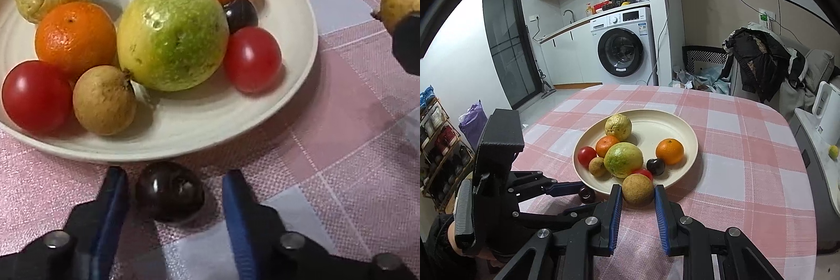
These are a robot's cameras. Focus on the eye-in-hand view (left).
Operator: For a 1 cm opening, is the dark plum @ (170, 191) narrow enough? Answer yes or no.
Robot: no
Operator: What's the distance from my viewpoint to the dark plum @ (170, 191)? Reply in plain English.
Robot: Estimated at 13.1 cm.
